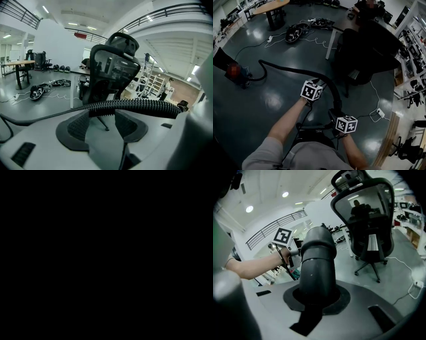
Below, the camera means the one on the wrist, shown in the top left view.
If I'm looking through this camera, how far away is the surface at (59, 89) (cm)? A rough figure will do. Answer: 134
If I'm looking through this camera, how far away is the surface at (94, 98) (cm)? A rough figure will do. Answer: 57
If I'm looking through this camera, how far away is the surface at (146, 60) (cm)? A rough figure will do. Answer: 143
If I'm looking through this camera, how far away is the surface at (51, 97) (cm)? A rough figure will do. Answer: 97
If I'm looking through this camera, how far away is the surface at (75, 73) (cm)? A rough figure will do. Answer: 76
